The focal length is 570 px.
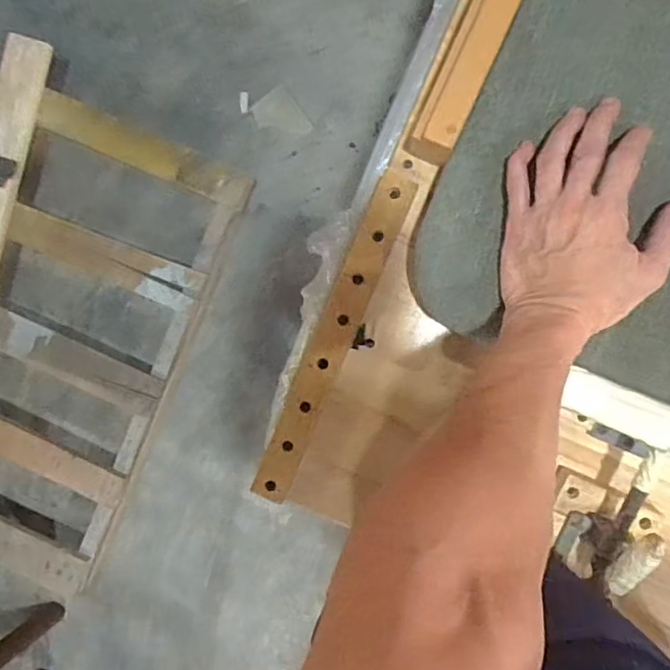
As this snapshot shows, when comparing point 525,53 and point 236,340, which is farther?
point 236,340

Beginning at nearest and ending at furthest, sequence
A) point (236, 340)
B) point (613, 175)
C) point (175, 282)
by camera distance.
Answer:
point (613, 175)
point (175, 282)
point (236, 340)

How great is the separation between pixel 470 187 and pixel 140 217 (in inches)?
41.17

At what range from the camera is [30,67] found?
3.653ft

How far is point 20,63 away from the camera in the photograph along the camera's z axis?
3.622 ft

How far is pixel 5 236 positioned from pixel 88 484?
559mm

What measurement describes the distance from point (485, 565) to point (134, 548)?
125.4 cm

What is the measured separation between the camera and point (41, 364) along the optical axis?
1.22 m

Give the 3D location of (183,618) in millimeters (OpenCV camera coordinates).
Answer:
(-366, 684, 1375)

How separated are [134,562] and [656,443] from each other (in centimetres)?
119.7

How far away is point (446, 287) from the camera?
0.43 meters

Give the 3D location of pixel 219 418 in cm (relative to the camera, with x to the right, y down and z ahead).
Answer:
(-26.6, 19.1, 130.5)

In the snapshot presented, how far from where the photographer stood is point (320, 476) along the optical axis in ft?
1.66

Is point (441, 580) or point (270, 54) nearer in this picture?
point (441, 580)

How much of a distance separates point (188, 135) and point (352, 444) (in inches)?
37.33

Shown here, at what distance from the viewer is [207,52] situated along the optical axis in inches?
47.37

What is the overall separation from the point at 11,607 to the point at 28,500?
0.950ft

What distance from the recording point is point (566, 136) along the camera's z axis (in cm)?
40.1

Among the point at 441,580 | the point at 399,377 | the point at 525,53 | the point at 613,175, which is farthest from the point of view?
the point at 399,377

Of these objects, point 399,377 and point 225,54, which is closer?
point 399,377

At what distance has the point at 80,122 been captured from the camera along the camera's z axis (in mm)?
1182

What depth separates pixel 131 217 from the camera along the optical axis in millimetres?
1303

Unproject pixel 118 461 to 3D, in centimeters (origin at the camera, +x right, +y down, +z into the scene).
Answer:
(-46.0, 26.8, 121.1)
